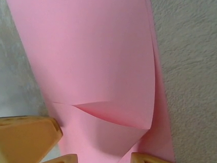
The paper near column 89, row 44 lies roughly 5.4 cm from the fingertips.
